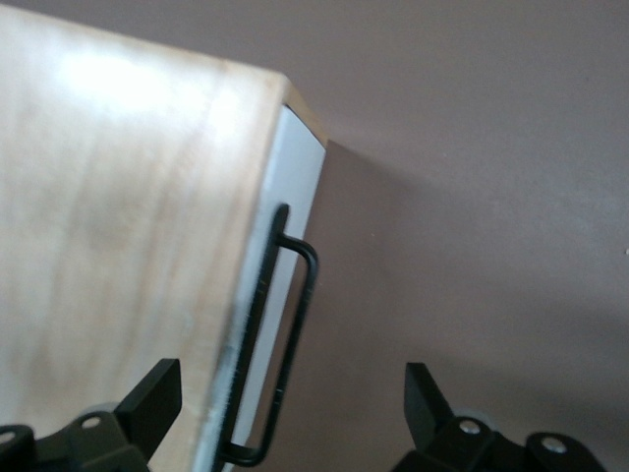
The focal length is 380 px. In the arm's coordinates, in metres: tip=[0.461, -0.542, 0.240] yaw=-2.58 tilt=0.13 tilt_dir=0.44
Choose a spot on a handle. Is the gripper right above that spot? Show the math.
Handle: pixel (243, 456)
Going straight down, the gripper lands at: (338, 281)
Offset right in the image ≈ -0.044 m
Offset up in the image ≈ -0.076 m
Image right, in the arm's axes = (cos(yaw), sin(yaw)) = (cos(-2.58), sin(-2.58)) = (-0.846, -0.533)
Image up, in the arm's axes = (-sin(yaw), cos(yaw)) = (0.533, -0.846)
Move = offset right × image right + offset up × image up = -0.044 × (-0.846, -0.533) + (-0.076) × (0.533, -0.846) = (-0.003, 0.088) m
Target = tip + move = (0.461, -0.542) + (-0.003, 0.088) = (0.458, -0.454) m
Length of the move = √((-0.003)² + 0.088²) = 0.088 m
Lined up (within 0.02 m)? 0.088 ≥ 0.02, so no
